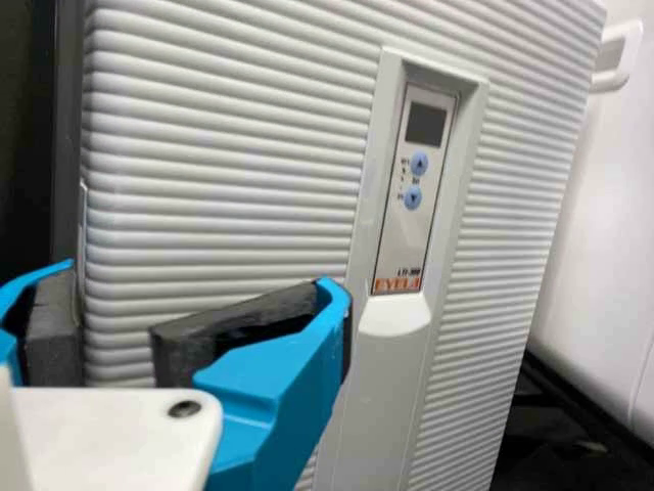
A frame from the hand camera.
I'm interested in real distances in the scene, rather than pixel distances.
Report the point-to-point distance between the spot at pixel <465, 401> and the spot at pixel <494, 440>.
around 2.3in
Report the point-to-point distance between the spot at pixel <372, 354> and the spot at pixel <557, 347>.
around 6.9in
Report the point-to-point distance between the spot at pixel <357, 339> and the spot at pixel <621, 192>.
around 8.2in
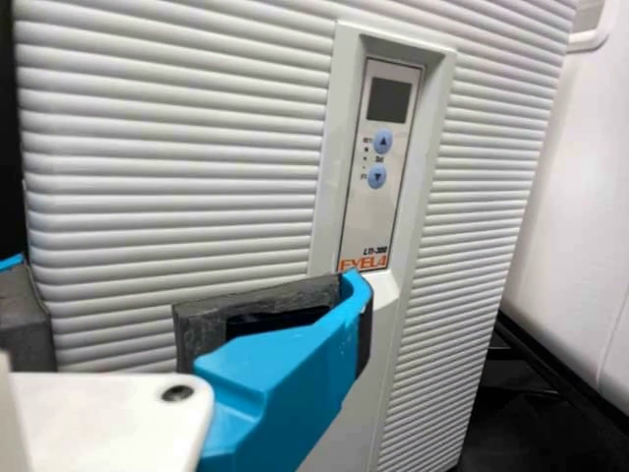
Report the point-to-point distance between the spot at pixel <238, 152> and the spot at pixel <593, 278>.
around 9.6in
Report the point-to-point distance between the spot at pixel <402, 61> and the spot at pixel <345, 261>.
around 4.0in
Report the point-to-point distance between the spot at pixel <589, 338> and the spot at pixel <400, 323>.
around 5.2in
